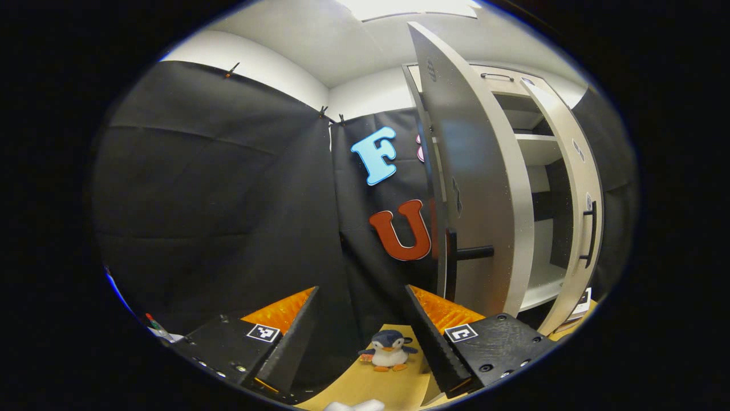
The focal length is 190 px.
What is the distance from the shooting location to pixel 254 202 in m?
0.595

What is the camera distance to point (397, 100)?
4.860 ft

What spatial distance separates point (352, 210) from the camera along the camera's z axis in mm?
1076

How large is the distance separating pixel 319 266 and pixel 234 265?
0.452 m

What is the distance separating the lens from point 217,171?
0.459 metres

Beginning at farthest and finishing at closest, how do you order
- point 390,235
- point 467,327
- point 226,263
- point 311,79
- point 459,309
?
1. point 311,79
2. point 390,235
3. point 226,263
4. point 459,309
5. point 467,327

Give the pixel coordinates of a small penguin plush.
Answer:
[388,349]

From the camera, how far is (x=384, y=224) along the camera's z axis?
1021 millimetres

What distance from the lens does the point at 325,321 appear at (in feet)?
2.585

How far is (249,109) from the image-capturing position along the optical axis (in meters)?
0.551

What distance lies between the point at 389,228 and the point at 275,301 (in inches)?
28.32

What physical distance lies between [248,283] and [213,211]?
31.2 centimetres

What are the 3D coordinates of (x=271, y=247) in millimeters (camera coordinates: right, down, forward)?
(-368, 178, 638)

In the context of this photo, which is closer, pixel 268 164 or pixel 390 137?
pixel 268 164

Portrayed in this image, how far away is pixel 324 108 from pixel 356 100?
87.8cm

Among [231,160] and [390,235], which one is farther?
[390,235]

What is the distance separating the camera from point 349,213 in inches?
42.41

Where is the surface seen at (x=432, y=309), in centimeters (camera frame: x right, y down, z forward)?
(4.6, 7.9, 10.1)
